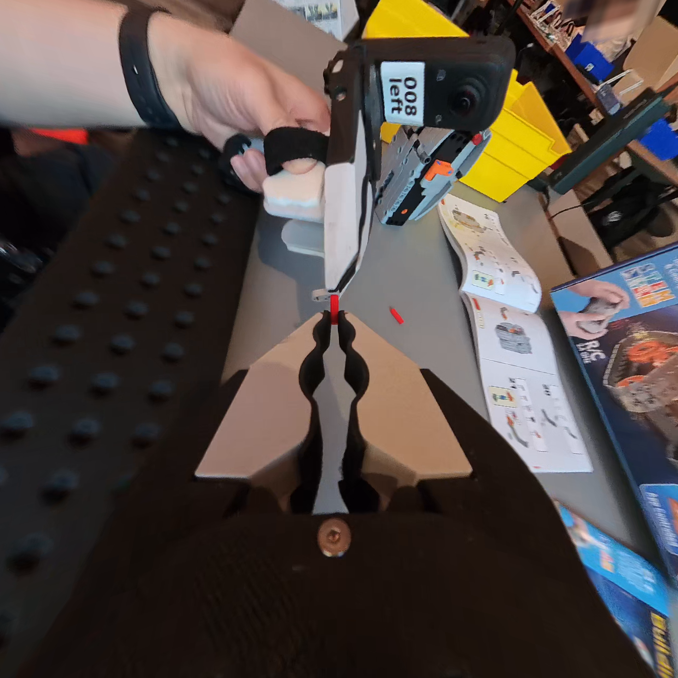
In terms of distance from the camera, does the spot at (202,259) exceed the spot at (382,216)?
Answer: nope
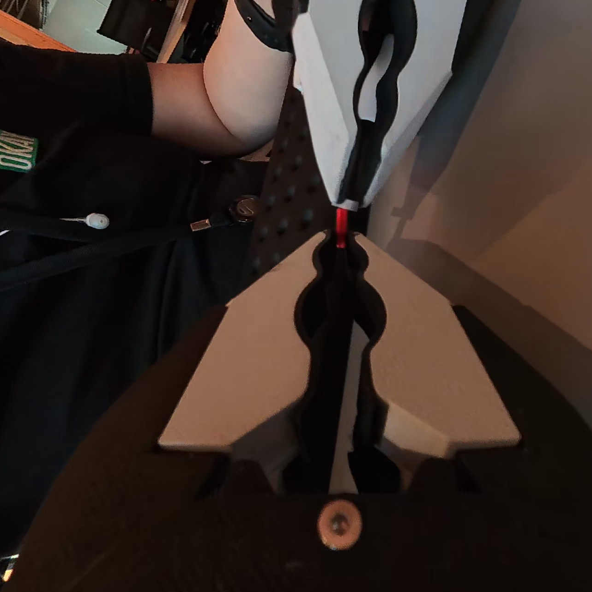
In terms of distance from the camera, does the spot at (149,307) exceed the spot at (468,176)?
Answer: yep
